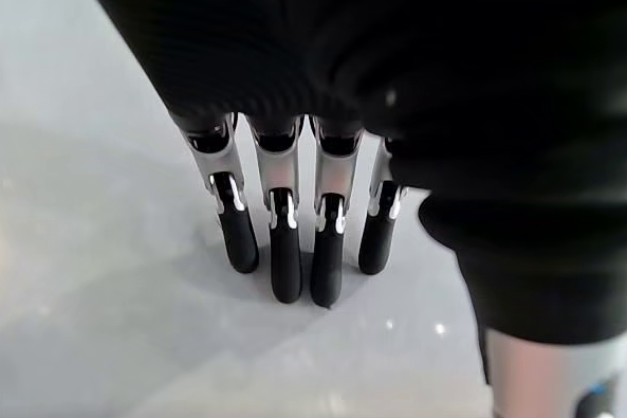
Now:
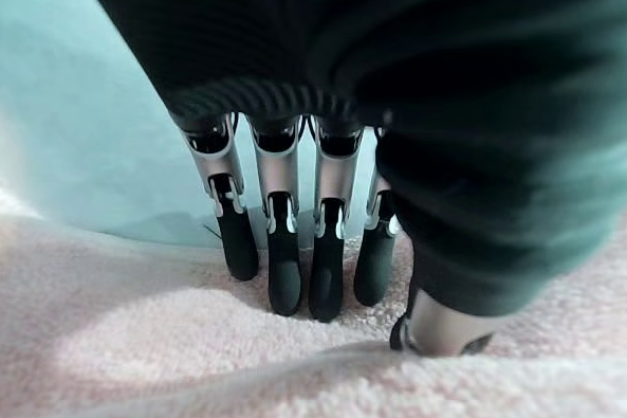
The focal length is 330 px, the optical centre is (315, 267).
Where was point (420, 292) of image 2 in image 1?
on the gripper
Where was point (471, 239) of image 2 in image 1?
on the gripper
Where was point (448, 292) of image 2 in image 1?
on the gripper
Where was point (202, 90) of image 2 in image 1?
on the gripper
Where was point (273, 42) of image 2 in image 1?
on the gripper
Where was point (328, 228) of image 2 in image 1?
moved
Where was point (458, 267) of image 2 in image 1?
on the gripper
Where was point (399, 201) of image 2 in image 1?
on the gripper
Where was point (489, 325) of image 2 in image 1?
on the gripper
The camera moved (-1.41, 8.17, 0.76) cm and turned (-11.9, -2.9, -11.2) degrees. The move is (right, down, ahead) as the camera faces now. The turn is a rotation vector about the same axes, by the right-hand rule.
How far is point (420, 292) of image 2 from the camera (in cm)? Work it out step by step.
In image 1: it moves with the camera, so can't triangulate
Depth by eye: about 8.7 cm
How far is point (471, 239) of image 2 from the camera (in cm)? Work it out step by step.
In image 1: it moves with the camera, so can't triangulate
Depth by eye: about 6.1 cm
